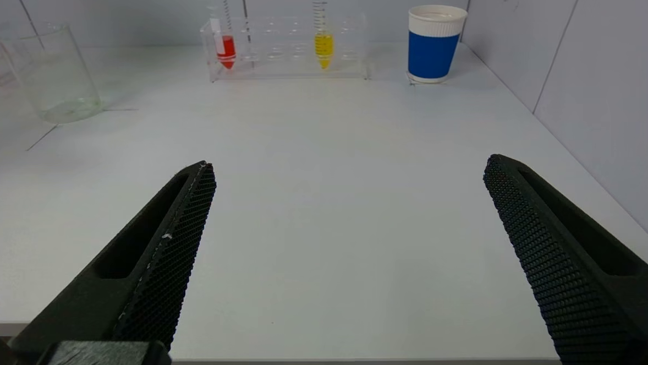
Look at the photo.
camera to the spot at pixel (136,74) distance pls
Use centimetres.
About 56.8 cm from the camera.
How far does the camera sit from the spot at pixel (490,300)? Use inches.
Approximately 9.5 in.
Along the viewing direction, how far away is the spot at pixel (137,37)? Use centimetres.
It's roughly 67.3 cm from the lens.
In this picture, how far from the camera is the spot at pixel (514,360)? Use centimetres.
It's 20.9 cm away.
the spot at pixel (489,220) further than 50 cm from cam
no
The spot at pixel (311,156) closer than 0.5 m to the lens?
yes
